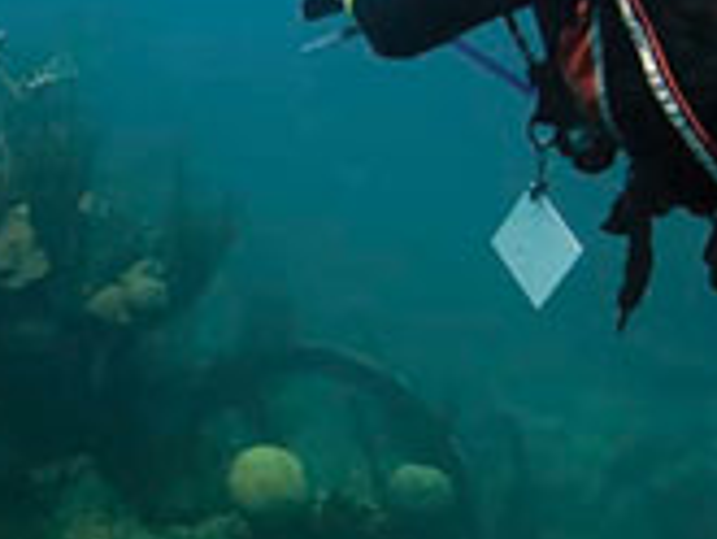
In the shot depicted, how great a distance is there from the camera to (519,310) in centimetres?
2155

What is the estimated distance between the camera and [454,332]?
20330 mm

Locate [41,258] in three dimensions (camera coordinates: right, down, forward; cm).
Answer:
(-189, -6, 983)

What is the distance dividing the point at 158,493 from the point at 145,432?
441mm

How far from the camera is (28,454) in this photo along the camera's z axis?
9885 millimetres

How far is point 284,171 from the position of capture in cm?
2696

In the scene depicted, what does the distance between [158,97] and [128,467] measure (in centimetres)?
1951

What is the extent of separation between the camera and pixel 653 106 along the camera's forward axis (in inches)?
146

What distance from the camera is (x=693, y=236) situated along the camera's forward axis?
75.6ft

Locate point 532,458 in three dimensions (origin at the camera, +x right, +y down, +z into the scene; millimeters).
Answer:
(1443, 1680, 15835)

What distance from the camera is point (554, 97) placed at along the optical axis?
162 inches

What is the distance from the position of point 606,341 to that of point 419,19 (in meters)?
16.7

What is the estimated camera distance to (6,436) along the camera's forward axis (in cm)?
986

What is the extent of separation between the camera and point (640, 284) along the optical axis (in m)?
4.10

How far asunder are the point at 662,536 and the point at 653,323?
7.10 m

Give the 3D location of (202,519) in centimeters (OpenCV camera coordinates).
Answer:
(-95, 148, 998)

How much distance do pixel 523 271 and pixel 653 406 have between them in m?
14.0
